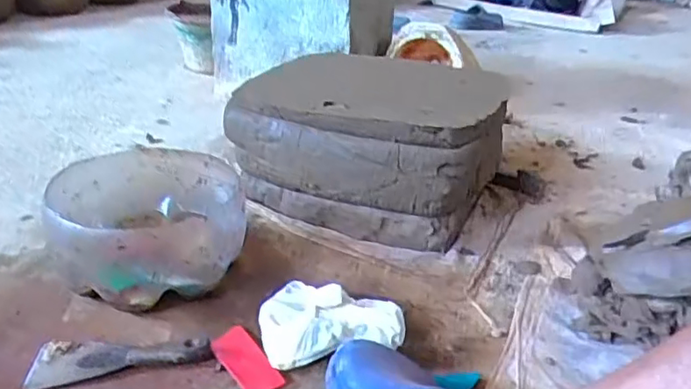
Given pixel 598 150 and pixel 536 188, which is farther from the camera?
pixel 598 150

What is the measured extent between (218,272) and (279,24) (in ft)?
2.798

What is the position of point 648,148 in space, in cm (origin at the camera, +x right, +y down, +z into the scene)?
(65.7, -10.0, 130.5)

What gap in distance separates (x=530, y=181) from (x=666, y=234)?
0.510m

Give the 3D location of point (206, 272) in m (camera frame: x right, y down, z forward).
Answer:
(-0.170, 0.095, 0.736)

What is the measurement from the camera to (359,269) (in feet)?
2.831

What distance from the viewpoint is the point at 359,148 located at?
857 millimetres

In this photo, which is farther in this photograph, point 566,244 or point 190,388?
point 566,244

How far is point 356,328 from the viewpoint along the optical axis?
671 mm

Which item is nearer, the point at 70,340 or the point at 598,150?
the point at 70,340

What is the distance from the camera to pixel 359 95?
1284 millimetres

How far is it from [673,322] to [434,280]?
30.5 cm

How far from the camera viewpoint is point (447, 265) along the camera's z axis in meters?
0.863

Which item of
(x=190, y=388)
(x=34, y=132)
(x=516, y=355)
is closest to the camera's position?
(x=190, y=388)

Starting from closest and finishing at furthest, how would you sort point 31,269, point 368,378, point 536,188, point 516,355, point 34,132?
point 368,378 < point 516,355 < point 31,269 < point 536,188 < point 34,132

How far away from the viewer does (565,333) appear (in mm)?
739

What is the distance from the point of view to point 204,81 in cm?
164.3

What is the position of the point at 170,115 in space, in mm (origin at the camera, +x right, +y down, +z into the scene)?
(-406, -184, 1398)

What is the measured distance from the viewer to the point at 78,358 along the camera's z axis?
657mm

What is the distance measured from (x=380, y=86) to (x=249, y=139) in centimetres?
40.3

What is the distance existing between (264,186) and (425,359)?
16.82 inches

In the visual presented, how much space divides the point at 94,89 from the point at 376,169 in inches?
39.55

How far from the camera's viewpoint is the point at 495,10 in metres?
2.701
